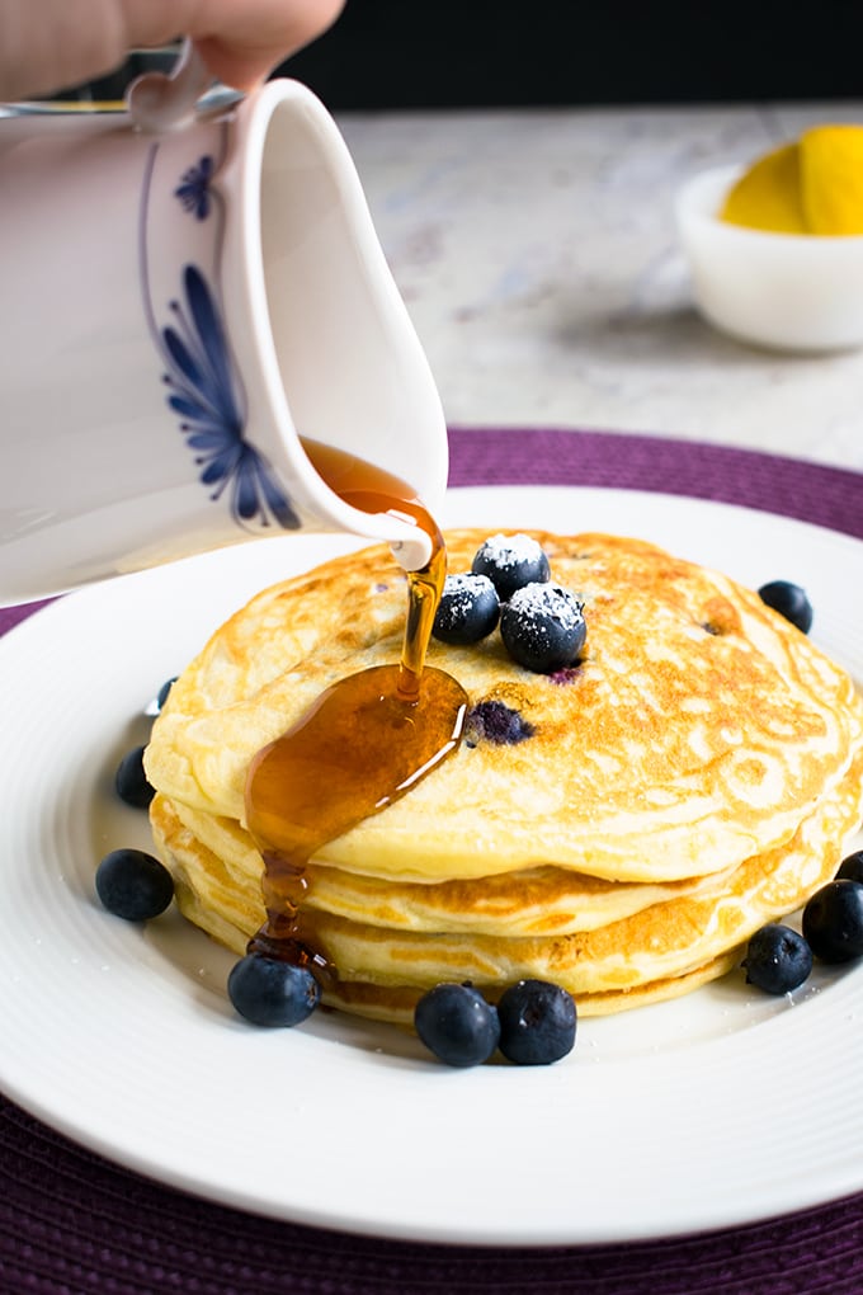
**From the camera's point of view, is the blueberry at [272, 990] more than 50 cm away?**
No

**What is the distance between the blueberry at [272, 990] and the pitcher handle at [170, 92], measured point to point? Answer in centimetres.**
13.8 cm

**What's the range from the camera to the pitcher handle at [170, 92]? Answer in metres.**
I'd say 0.310 m.

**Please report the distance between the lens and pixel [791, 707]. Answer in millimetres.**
I'd estimate 403 mm.

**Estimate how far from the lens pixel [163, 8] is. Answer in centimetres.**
31.2 cm from the camera.

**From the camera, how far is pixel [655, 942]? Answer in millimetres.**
Around 367 mm.

